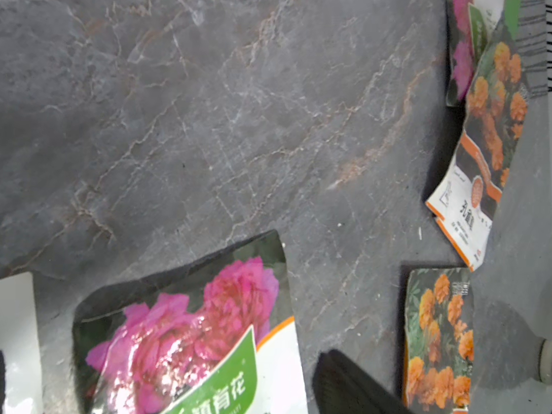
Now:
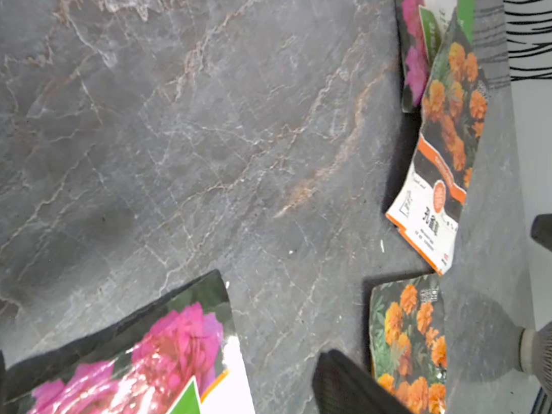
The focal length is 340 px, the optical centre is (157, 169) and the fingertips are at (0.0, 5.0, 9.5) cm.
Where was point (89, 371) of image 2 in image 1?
[169, 301]
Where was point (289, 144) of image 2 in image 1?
[344, 121]
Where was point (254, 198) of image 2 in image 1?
[311, 168]
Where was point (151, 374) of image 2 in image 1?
[218, 314]
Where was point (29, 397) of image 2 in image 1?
[120, 313]
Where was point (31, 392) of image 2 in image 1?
[122, 310]
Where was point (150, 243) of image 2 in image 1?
[221, 195]
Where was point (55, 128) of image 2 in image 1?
[149, 75]
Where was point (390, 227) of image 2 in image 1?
[428, 216]
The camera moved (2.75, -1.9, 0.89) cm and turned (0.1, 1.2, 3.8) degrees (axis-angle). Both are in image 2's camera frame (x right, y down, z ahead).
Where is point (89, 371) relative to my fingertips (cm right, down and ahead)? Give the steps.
Same point in image 1: (169, 301)
Lens distortion: small
Without the rotation = (169, 301) rotated by (-0.1, -1.2, -3.8) degrees = (171, 301)
Disparity in x = 171 - 89 = 82 px
Pixels from centre = 171 - 157 = 14 px
Depth = (focal length * move right - pixels from centre * move ahead) / disparity = (340 * 2.75 - 14 * 0.89) / 82 = (935 - 12.46) / 82 = 922.54 / 82 = 11.3 cm
Right of the camera ≈ -2.2 cm
Down from the camera ≈ 6.3 cm
From the fingertips = (right, down, depth) - fingertips = (-2.2, 6.3, 11.3) - (0.0, 5.0, 9.5) = (-2.2, 1.3, 1.8) cm
Between the fingers? no
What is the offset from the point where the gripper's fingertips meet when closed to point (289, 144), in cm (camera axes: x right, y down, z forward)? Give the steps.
Same point in image 1: (344, 121)
Lens distortion: small
Without the rotation = (344, 121) rotated by (-0.1, -1.2, -3.8) degrees = (331, 110)
Disparity in x = 331 - 289 = 42 px
Pixels from centre = 331 - 157 = 174 px
Depth = (focal length * move right - pixels from centre * move ahead) / disparity = (340 * 2.75 - 174 * 0.89) / 42 = (935 - 154.86) / 42 = 780.14 / 42 = 18.6 cm
Right of the camera = (x - centre x) * depth / focal length = (289 - 157) * 18.6 / 340 = 7.2 cm
Down from the camera = (y - centre y) * depth / focal length = (144 - 169) * 18.6 / 340 = -1.4 cm
From the fingertips = (right, down, depth) - fingertips = (7.2, -1.4, 18.6) - (0.0, 5.0, 9.5) = (7.2, -6.4, 9.1) cm
Between the fingers? no
